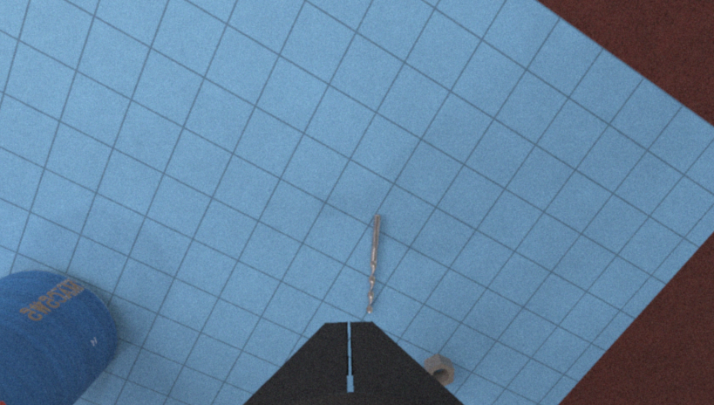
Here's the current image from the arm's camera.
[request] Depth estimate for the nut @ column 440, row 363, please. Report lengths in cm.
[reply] Approximately 20.2 cm.
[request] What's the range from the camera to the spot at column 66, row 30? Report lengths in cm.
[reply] Approximately 15.4 cm.
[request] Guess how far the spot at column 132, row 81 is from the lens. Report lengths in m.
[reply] Approximately 0.161 m.
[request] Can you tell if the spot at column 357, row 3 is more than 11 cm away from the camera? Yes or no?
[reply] Yes.
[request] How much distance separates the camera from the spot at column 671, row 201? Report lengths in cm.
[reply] Approximately 18.8 cm.
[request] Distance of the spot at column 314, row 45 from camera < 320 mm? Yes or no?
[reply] Yes.
